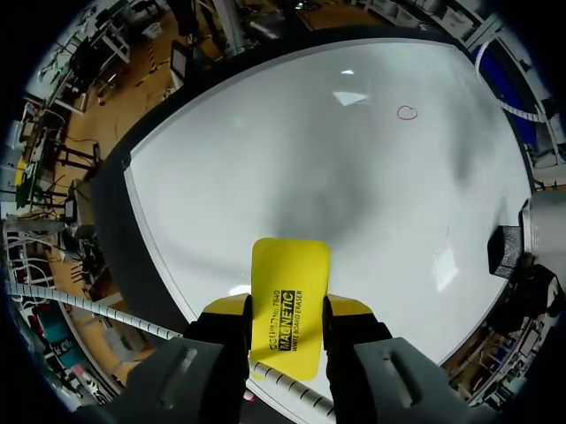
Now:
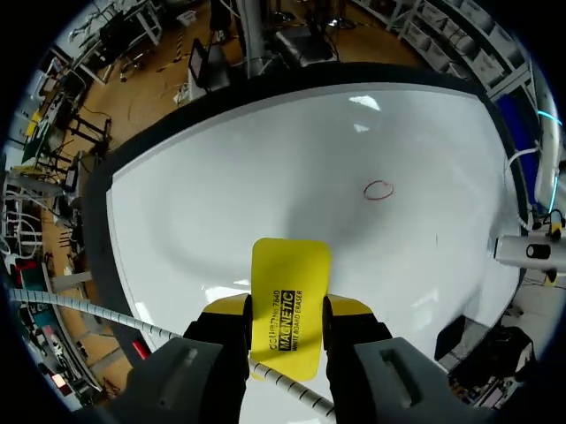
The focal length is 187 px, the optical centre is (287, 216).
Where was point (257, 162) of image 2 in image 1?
[303, 97]
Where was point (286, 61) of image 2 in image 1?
[266, 47]
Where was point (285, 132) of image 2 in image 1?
[318, 74]
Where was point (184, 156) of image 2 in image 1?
[222, 106]
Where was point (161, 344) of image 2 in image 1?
hidden
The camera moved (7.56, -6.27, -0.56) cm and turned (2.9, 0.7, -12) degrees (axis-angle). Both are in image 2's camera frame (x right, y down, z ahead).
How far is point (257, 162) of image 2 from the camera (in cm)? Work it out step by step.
Same point in image 1: (303, 97)
Lens distortion: too large to triangulate
Depth by eye ≈ 19.7 cm
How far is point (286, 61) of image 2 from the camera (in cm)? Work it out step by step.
Same point in image 1: (266, 47)
Lens distortion: too large to triangulate
Depth by eye ≈ 78.5 cm
